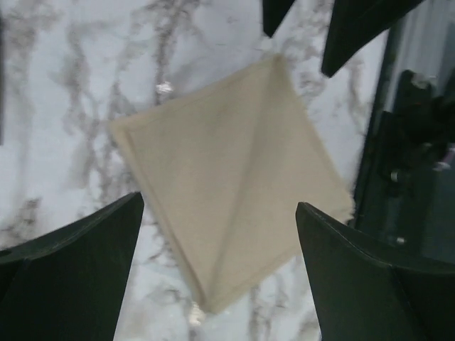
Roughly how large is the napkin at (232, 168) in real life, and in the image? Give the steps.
True size: about 24.9 cm
Opposite edges: (195, 92), (280, 265)
Apparent size = sqrt((280 - 195)^2 + (265 - 92)^2) = 193 px
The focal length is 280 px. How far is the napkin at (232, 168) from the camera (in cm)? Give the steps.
Depth = focal length * true size / apparent size = 280 * 24.9 / 193 = 36.1 cm
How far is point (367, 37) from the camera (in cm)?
20.0
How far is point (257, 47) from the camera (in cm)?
39.2
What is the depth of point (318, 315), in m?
0.108
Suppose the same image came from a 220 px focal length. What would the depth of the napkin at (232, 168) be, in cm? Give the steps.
Depth = focal length * true size / apparent size = 220 * 24.9 / 193 = 28.4 cm
